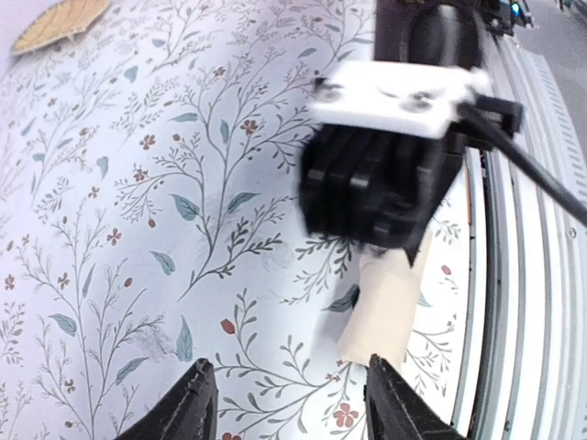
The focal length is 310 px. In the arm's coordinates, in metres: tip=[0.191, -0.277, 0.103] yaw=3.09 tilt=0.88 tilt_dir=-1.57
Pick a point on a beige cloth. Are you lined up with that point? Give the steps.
Beige cloth: pixel (380, 325)
Going straight down, the gripper lands at: (300, 362)
Offset right in the picture ≈ 0.043 m
Offset up in the picture ≈ 0.019 m
Picture right, in the arm's axes = (cos(yaw), sin(yaw)) = (cos(3.09), sin(3.09)) = (-0.999, 0.052)
Picture up, in the arm's axes = (-sin(yaw), cos(yaw)) = (-0.052, -0.999)
Move = offset right × picture right + offset up × picture up = 0.043 × (-0.999, 0.052) + 0.019 × (-0.052, -0.999) = (-0.044, -0.017) m
Target = tip + move = (0.191, -0.277) + (-0.044, -0.017) = (0.147, -0.294) m
Distance to move = √((-0.044)² + (-0.017)²) = 0.047 m
Lined up (within 0.02 m)? 0.047 ≥ 0.02, so no
